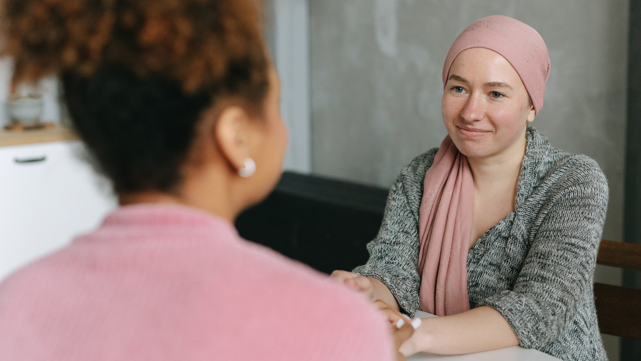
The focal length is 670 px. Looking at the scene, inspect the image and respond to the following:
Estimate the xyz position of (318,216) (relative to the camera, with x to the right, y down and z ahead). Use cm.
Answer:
(-1, 16, 302)

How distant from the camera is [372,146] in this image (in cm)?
331

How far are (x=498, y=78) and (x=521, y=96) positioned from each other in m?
0.07

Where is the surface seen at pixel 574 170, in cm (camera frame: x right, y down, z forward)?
(55, -2, 145)

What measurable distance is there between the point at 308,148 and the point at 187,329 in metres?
3.29

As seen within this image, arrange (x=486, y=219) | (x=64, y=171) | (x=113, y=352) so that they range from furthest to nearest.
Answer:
(x=64, y=171), (x=486, y=219), (x=113, y=352)

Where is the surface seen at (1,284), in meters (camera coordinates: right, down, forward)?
(-0.27, 0.09, 0.56)

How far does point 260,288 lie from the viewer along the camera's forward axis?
486 mm

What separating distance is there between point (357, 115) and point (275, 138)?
9.10 ft

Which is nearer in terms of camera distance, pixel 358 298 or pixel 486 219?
pixel 358 298

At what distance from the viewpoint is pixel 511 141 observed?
1523 millimetres

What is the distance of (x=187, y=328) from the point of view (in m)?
0.48

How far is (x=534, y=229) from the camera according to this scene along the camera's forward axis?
1.44 m

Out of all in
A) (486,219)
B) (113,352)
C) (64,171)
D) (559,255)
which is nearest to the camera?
(113,352)

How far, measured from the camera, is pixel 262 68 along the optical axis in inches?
23.2

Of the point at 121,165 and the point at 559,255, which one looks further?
the point at 559,255

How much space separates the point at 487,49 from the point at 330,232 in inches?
63.6

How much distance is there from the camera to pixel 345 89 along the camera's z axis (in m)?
3.42

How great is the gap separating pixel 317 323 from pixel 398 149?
106 inches

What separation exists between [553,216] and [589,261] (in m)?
0.12

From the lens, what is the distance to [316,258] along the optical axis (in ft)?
10.1

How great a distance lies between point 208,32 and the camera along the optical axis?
528 mm
